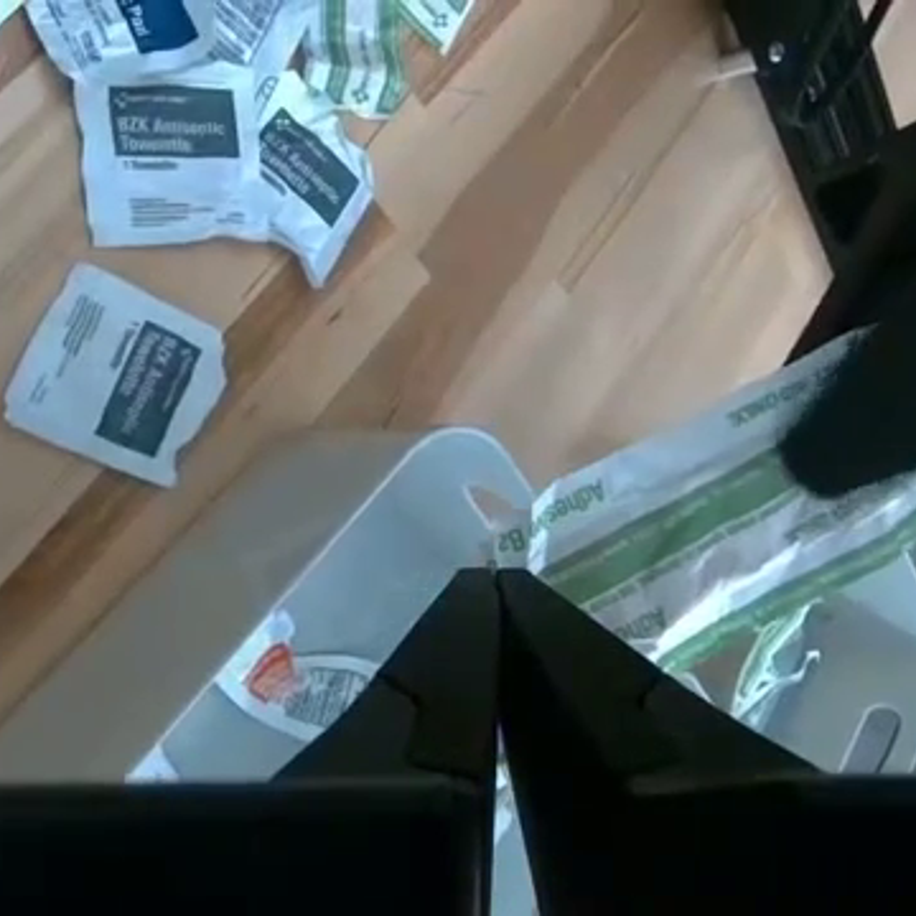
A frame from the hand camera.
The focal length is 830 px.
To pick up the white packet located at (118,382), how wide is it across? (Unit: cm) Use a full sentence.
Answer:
To fit around the white packet located at (118,382), the fingers should spread 5.3 cm.
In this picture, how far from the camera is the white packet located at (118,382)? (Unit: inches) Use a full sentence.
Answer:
The white packet located at (118,382) sits 9.4 in from the camera.
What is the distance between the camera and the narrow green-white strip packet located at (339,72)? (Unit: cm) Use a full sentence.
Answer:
Seen from the camera, the narrow green-white strip packet located at (339,72) lies at a depth of 26.5 cm.
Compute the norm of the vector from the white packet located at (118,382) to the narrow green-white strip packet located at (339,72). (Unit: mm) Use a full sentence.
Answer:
A straight line from the white packet located at (118,382) to the narrow green-white strip packet located at (339,72) would be 123 mm long.
